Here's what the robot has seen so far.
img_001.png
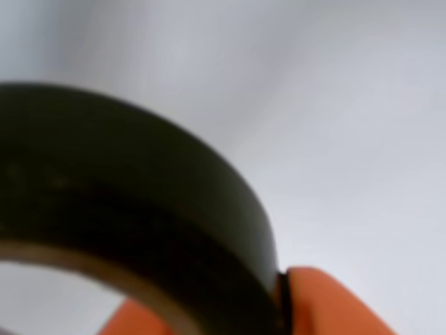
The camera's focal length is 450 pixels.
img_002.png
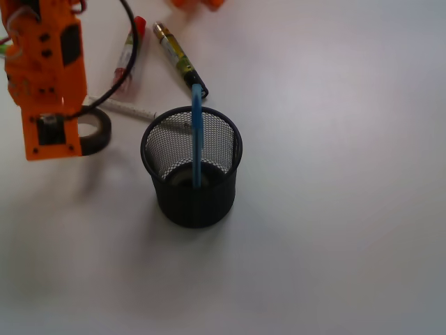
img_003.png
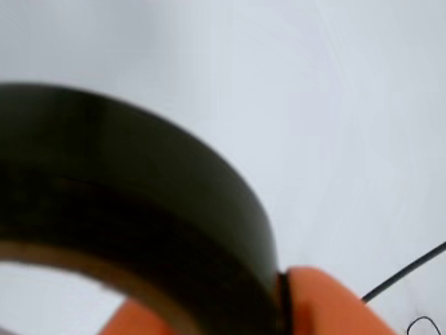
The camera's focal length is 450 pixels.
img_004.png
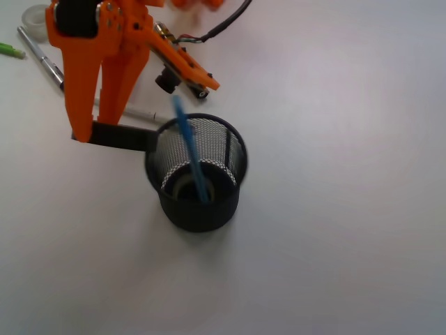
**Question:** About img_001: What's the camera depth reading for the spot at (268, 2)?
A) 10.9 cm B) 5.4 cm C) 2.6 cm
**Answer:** A

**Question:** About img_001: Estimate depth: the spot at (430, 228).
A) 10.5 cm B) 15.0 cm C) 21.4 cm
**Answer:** B

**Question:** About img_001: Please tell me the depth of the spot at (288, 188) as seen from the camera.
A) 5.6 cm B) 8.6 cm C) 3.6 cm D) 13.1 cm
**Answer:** D

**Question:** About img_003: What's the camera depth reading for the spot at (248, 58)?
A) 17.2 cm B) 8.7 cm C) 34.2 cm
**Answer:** C

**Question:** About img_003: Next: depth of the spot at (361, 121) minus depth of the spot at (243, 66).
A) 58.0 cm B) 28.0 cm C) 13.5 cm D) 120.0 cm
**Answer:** C

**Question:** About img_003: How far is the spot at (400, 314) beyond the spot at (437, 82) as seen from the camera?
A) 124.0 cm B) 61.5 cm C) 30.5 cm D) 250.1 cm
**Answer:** C

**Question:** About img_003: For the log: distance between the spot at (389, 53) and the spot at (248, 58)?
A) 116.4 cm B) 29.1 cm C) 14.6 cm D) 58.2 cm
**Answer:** C

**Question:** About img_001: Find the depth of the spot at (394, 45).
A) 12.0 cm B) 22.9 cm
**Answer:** A

